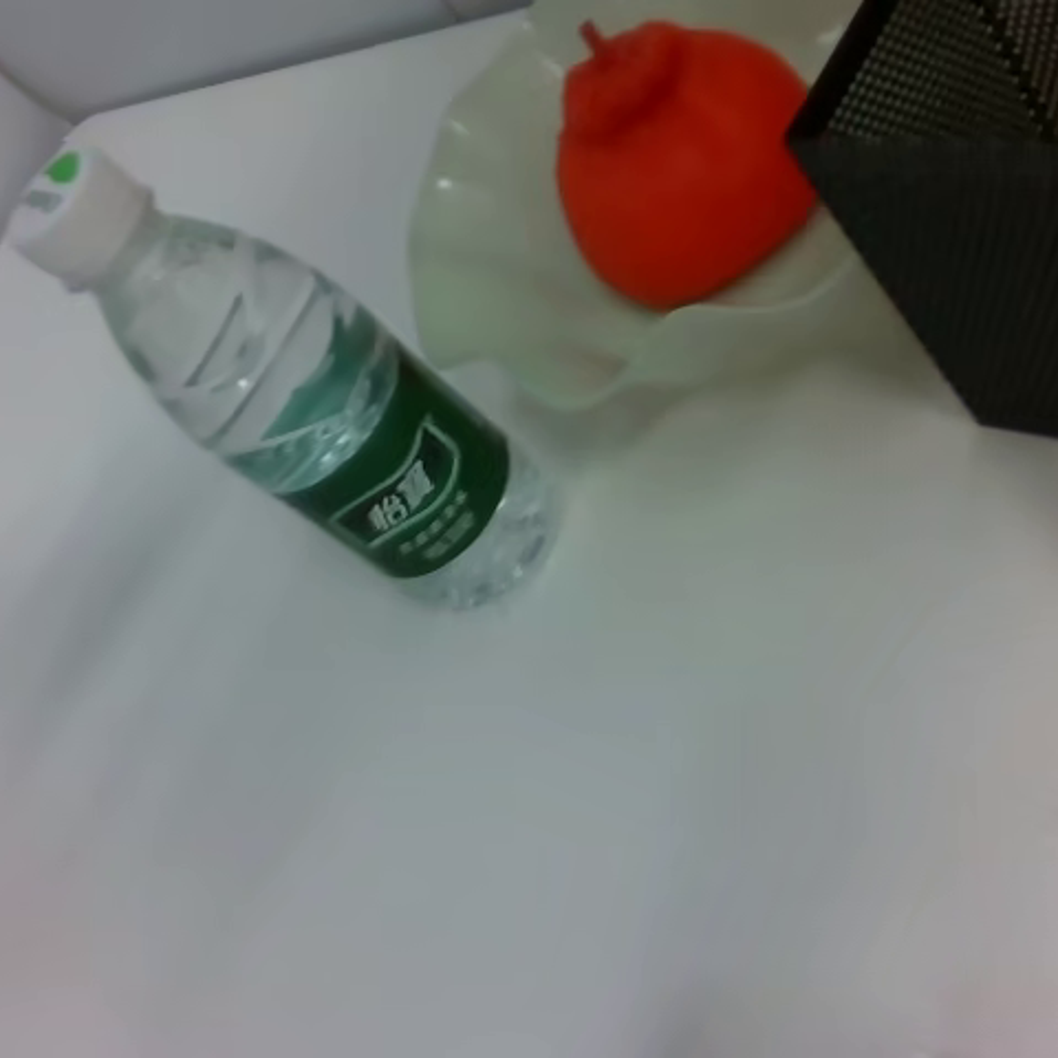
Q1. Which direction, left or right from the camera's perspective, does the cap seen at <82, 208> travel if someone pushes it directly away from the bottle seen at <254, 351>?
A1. left

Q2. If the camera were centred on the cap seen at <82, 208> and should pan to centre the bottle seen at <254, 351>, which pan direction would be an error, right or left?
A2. left

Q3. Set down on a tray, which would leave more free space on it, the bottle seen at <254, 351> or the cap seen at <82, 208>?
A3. the cap

